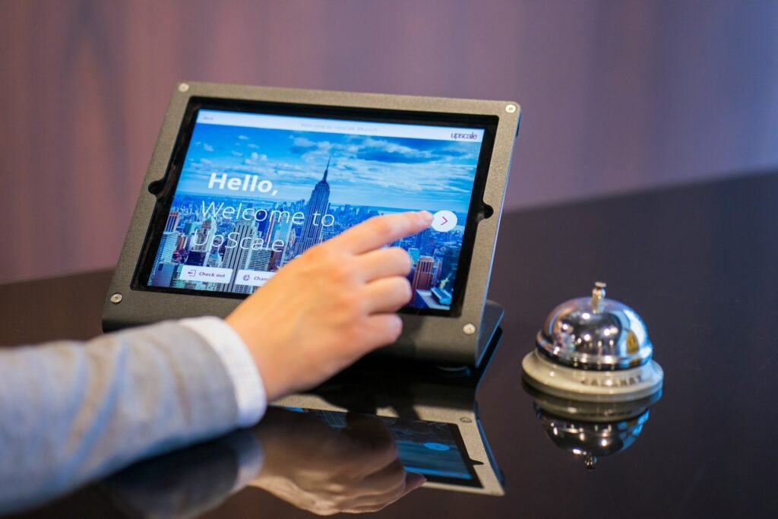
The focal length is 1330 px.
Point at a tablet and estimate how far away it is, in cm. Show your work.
Position in the image: (312, 195)
Edge pixels: (134, 220), (508, 164)
Size in pixels = sqrt((508 - 134)^2 + (220 - 164)^2) = 378 px
Actual size: about 27.1 cm
Distance from the camera = focal length * actual size / size in pixels = 1330 * 27.1 / 378 = 95.4 cm
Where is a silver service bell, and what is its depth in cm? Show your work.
Position in the image: (592, 352)
Edge pixels: (527, 354), (661, 368)
Size in pixels = sqrt((661 - 527)^2 + (368 - 354)^2) = 135 px
Actual size: about 8.7 cm
Distance from the camera = focal length * actual size / size in pixels = 1330 * 8.7 / 135 = 85.7 cm
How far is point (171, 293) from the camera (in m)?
0.94
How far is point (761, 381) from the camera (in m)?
0.89
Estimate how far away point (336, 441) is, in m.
0.80
